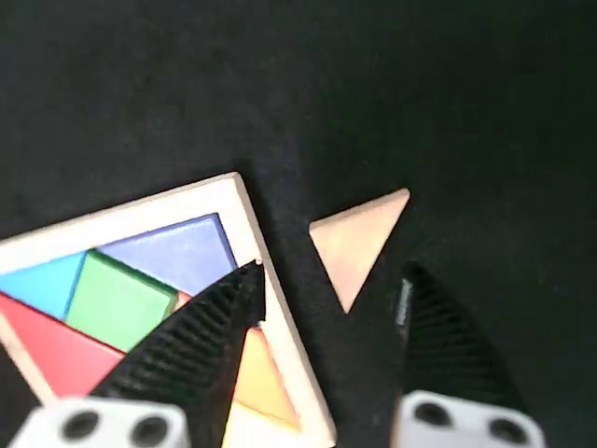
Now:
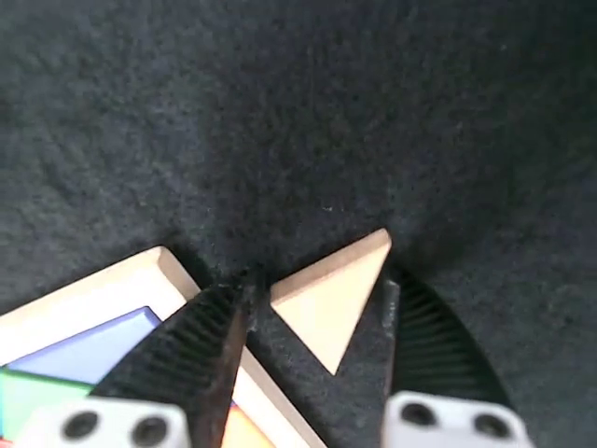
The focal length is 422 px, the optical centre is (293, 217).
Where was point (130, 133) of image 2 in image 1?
[236, 79]
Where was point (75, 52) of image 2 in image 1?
[216, 15]
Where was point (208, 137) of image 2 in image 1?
[290, 90]
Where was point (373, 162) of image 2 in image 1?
[406, 128]
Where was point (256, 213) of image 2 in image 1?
[312, 156]
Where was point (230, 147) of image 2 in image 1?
[304, 100]
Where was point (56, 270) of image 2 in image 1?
[151, 182]
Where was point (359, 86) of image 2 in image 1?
[403, 67]
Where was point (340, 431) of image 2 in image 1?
[342, 390]
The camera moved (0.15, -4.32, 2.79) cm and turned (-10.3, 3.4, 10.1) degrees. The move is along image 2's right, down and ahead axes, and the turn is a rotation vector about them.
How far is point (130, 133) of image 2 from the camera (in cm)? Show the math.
In image 1: (236, 79)
Lens distortion: small
Without the rotation = (236, 79) rotated by (10.3, -3.4, -10.1) degrees = (172, 3)
Shift in y = 3 - 133 = -130 px
Pixels from centre = 3 - 217 = -214 px
Depth = (focal length × move down - pixels from centre × move ahead) / shift = (422 × (-4.32) - (-214) × 2.79) / (-130) = (-1823.04 - (-597.06)) / (-130) = -1225.98 / (-130) = 9.4 cm
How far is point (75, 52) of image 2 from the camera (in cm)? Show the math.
In image 1: (216, 15)
Lens distortion: small
Without the rotation = (216, 15) rotated by (10.3, -3.4, -10.1) degrees = (134, -70)
Shift in y = -70 - 52 = -122 px
Pixels from centre = -70 - 217 = -287 px
Depth = (focal length × move down - pixels from centre × move ahead) / shift = (422 × (-4.32) - (-287) × 2.79) / (-122) = (-1823.04 - (-800.73)) / (-122) = -1022.31 / (-122) = 8.4 cm
